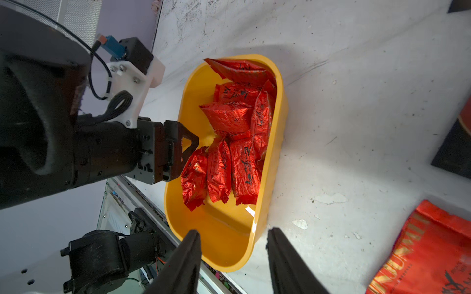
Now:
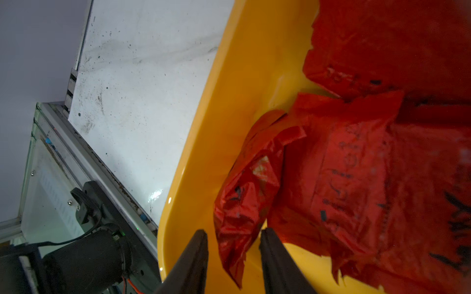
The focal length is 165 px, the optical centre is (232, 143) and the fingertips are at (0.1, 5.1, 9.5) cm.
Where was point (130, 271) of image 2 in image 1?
[159, 253]
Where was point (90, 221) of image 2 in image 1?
[138, 230]
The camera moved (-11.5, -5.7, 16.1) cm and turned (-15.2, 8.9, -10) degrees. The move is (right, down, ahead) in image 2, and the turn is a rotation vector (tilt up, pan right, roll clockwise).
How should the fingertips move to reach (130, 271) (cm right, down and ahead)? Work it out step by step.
Match in image 1: (159, 253)
Lens distortion: small
Without the rotation = (159, 253) rotated by (15.2, -8.9, 10) degrees = (123, 190)
Shift in y = 190 - 271 = -81 px
Pixels from centre = 190 - 143 = 47 px
Depth = (focal length · move down - pixels from centre · move ahead) / shift = (165 · (-5.7) - 47 · 16.1) / (-81) = (-940.5 - 756.7) / (-81) = -1697.2 / (-81) = 21.0 cm
Right of the camera ≈ -13.0 cm
Down from the camera ≈ 15.3 cm
From the fingertips = (right, down, depth) - fingertips = (-13.0, 15.3, 21.0) - (0.1, 5.1, 9.5) = (-13.1, 10.2, 11.5) cm
Between the fingers? no
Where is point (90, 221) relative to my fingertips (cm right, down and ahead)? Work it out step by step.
Match in image 1: (138, 230)
Lens distortion: small, but non-square pixels can throw off triangulation
Depth by eye ≈ 23.3 cm
Right of the camera ≈ -20.1 cm
Down from the camera ≈ 10.3 cm
From the fingertips = (right, down, depth) - fingertips = (-20.1, 10.3, 23.3) - (0.1, 5.1, 9.5) = (-20.2, 5.2, 13.8) cm
Between the fingers? no
